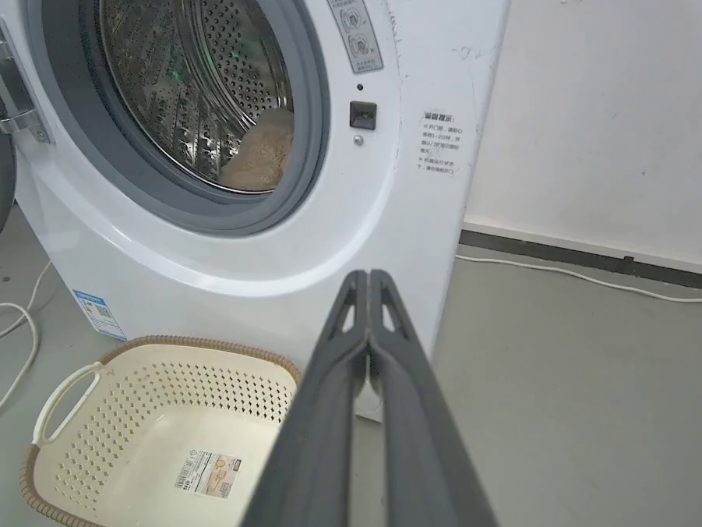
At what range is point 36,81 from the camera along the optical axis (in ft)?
1.37

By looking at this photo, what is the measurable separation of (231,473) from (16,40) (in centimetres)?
59.0

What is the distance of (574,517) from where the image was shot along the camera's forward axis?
1.665 ft

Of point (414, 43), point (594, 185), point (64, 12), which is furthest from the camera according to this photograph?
point (594, 185)

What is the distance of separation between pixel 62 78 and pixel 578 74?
787mm

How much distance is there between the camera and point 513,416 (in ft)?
2.04

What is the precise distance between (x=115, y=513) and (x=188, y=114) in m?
0.57

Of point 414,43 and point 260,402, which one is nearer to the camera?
point 414,43

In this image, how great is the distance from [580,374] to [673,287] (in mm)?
372

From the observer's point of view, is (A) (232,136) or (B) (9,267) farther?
(B) (9,267)

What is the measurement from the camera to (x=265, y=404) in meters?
0.58

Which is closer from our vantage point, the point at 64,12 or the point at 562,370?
the point at 64,12

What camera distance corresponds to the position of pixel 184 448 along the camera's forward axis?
57.5 cm

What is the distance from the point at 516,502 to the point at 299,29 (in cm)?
62.8

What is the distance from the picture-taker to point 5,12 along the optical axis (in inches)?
14.77

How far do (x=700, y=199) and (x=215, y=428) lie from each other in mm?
989

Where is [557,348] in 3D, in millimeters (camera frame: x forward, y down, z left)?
(724, 164, -396)

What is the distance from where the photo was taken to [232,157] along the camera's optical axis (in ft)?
2.22

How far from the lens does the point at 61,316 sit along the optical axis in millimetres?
793

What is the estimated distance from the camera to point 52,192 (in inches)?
19.46

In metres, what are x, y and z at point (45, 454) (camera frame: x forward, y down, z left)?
(0.438, 0.223, 0.357)

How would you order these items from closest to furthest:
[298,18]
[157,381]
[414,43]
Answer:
[414,43]
[298,18]
[157,381]

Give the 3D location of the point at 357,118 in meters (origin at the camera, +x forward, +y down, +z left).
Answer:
(0.321, -0.124, -0.005)
